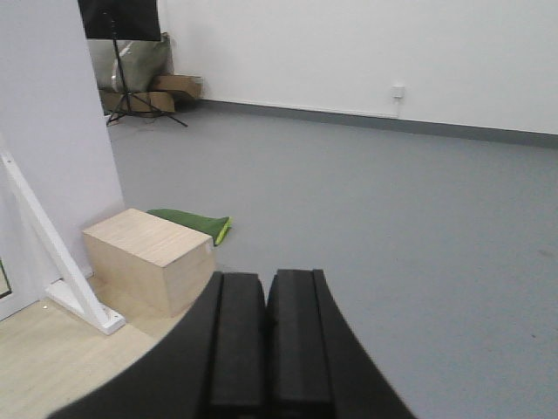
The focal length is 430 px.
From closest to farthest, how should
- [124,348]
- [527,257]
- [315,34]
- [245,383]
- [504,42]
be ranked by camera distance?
[245,383] < [124,348] < [527,257] < [504,42] < [315,34]

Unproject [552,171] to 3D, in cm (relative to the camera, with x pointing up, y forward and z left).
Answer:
(10.5, 247.3, -163.3)

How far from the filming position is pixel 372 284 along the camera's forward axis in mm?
1617

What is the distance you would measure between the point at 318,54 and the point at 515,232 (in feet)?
7.234

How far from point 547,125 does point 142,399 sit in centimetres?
331.7

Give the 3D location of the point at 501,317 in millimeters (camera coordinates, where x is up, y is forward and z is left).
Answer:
(-419, 1422, -772)

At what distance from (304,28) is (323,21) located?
186 mm

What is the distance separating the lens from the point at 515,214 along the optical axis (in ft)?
6.730

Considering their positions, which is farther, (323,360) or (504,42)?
(504,42)

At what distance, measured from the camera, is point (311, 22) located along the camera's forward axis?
348.4 cm

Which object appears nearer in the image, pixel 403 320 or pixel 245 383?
pixel 245 383

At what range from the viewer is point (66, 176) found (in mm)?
1629

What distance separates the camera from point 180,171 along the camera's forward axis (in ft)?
9.418

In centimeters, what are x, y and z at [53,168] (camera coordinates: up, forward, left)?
(8.0, 158.6, 77.9)

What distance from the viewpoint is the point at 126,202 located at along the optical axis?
2.447m

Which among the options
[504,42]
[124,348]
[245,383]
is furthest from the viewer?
[504,42]

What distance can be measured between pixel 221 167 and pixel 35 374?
1796mm

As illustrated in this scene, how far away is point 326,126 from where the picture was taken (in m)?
3.625

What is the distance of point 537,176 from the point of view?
2.422 metres

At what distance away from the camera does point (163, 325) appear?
4.731 feet

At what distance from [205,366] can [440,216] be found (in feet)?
7.135

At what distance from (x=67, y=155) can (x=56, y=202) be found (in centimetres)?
17.7
